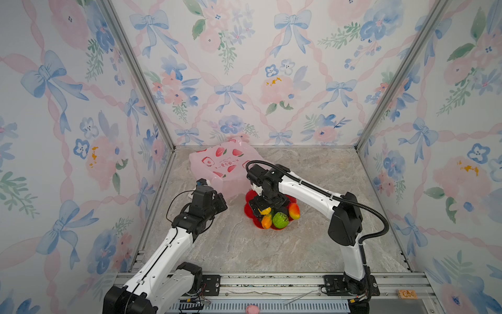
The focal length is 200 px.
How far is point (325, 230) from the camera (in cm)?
90.6
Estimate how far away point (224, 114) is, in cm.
110.9
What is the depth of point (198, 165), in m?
0.96
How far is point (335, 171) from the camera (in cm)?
113.0
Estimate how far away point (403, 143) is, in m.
0.92
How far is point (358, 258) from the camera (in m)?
0.59
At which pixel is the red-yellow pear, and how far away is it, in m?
(294, 211), 0.875 m
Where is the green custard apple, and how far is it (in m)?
(280, 220), 0.829 m
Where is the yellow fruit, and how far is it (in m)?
(267, 211), 0.861 m
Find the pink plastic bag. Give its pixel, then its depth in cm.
(224, 165), 98.0 cm
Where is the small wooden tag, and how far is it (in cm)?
(402, 294), 73.0 cm
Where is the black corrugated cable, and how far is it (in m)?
(368, 205), 0.994 m
